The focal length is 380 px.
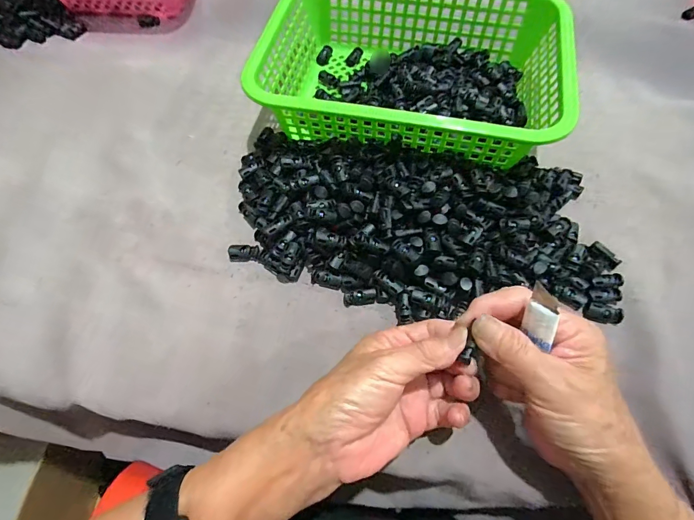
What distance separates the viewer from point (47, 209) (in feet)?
1.265

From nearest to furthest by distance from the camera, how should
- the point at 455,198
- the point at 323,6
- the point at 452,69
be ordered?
the point at 455,198
the point at 452,69
the point at 323,6

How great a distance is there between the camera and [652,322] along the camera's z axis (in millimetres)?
310

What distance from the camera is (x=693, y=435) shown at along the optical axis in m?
0.272

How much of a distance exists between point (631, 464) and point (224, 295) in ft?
1.001

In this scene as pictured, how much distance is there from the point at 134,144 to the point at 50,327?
209 mm

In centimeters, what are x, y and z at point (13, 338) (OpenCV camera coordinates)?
(-28.6, 6.7, 32.7)

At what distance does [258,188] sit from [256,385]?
0.188 m

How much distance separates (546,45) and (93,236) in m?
0.499

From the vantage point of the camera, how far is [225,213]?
0.382m

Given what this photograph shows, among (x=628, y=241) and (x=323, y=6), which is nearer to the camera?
(x=628, y=241)

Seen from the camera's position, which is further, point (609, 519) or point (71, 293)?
point (71, 293)

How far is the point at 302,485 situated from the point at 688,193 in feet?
1.440

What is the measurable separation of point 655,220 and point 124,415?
1.631 feet

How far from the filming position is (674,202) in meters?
0.371

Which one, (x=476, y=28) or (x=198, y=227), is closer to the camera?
(x=198, y=227)

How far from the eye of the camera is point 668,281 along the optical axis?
33.4 cm

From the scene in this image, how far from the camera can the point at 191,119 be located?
17.46 inches

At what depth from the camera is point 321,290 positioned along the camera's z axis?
0.340m

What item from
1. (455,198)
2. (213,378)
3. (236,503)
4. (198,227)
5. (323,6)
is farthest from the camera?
(323,6)

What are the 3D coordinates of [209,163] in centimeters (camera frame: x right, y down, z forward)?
(-14.9, -10.5, 41.4)

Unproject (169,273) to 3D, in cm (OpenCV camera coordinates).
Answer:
(-16.4, 1.3, 35.3)

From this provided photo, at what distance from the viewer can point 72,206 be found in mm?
388
